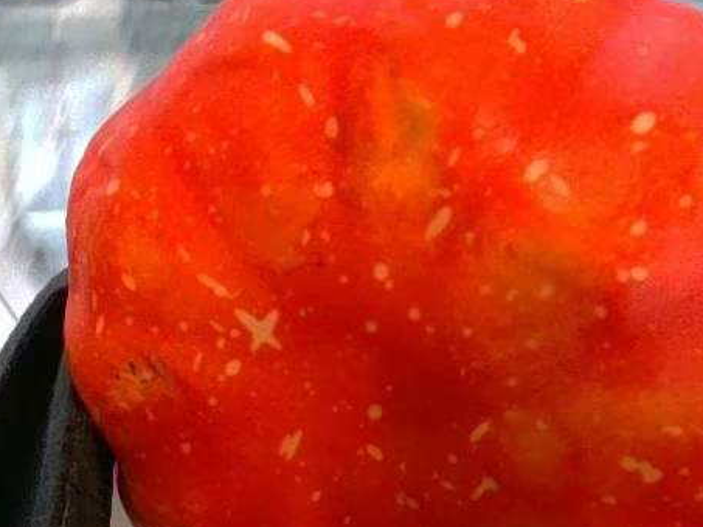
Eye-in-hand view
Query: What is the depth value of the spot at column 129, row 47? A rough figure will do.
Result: It's 51 centimetres away.
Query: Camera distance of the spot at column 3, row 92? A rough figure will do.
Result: Close to 50 centimetres.
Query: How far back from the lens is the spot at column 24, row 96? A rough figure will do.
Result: 50 centimetres.
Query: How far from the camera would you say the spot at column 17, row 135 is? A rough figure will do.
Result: Maybe 51 centimetres.
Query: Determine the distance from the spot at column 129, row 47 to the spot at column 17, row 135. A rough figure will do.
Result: About 7 centimetres apart.
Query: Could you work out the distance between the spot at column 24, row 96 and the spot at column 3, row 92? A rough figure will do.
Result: About 1 centimetre apart.
